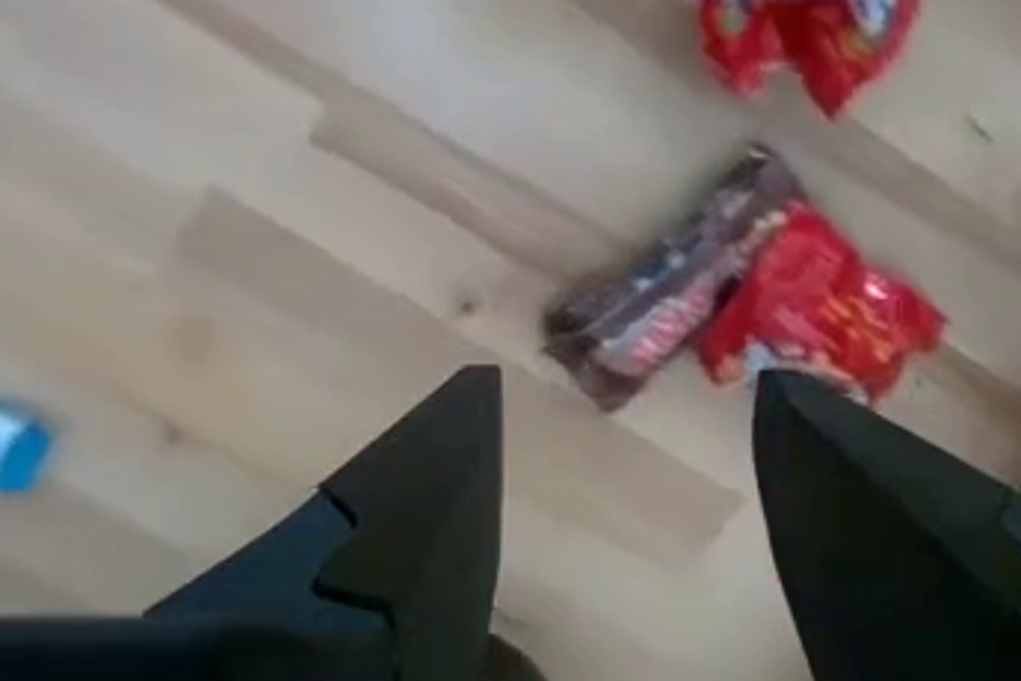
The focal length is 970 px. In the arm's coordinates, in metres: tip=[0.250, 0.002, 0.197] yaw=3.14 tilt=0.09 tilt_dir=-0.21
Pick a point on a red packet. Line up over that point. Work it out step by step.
Red packet: pixel (821, 318)
Where the gripper would land: (652, 93)
Error right in the picture ≈ 0.054 m
Error up in the picture ≈ -0.065 m
Picture right, in the arm's axes = (cos(yaw), sin(yaw)) = (cos(3.14), sin(3.14)) = (-1.000, 0.002)
Picture up, in the arm's axes = (-sin(yaw), cos(yaw)) = (-0.002, -1.000)
Move = error right × picture right + error up × picture up = 0.054 × (-1.000, 0.002) + (-0.065) × (-0.002, -1.000) = (-0.054, 0.065) m
Target = tip + move = (0.250, 0.002) + (-0.054, 0.065) = (0.196, 0.067) m
Distance to move = √((-0.054)² + 0.065²) = 0.085 m
Lined up to begin with (within 0.02 m)? 0.085 ≥ 0.02, so no
